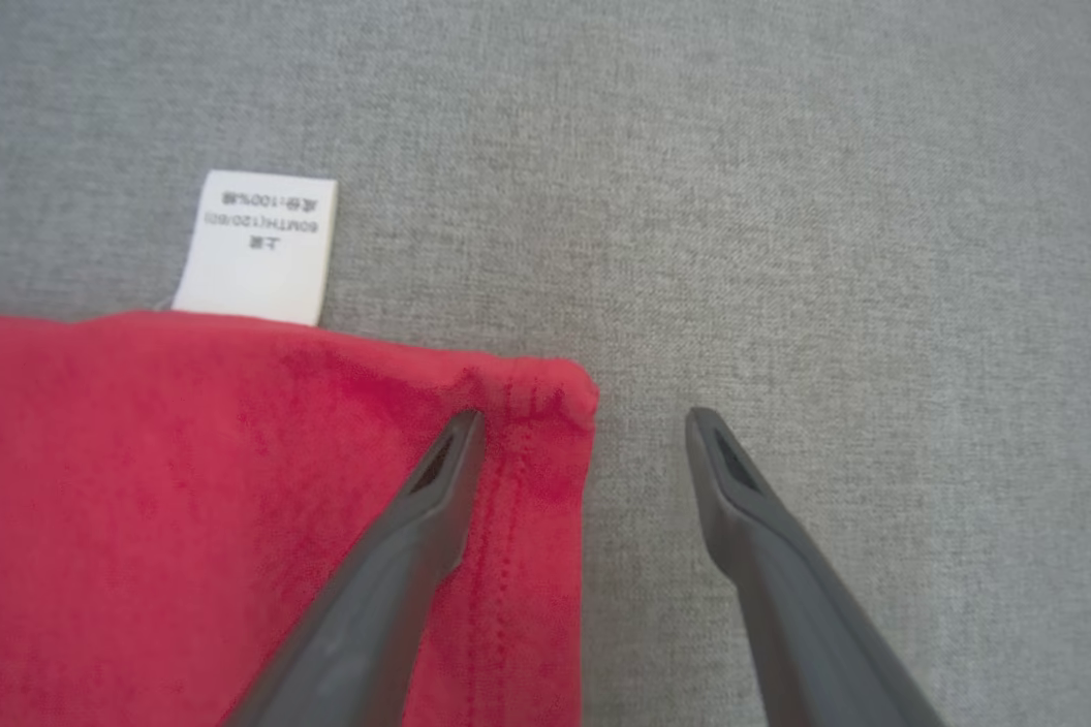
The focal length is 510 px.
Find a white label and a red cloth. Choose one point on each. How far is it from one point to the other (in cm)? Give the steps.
White label: at (257, 259), depth ~ 10.0 cm
Red cloth: at (180, 450), depth ~ 9.8 cm
Difference across the image ~ 4.1 cm
Depth difference = 10.0 - 9.8 = 0.2 cm
Straight-line distance = sqrt(difference across the image**2 + depth difference**2) = sqrt(4.1**2 + 0.2**2) = 4.1 cm
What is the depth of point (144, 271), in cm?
9.7
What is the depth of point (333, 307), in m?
0.103
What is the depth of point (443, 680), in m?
0.104
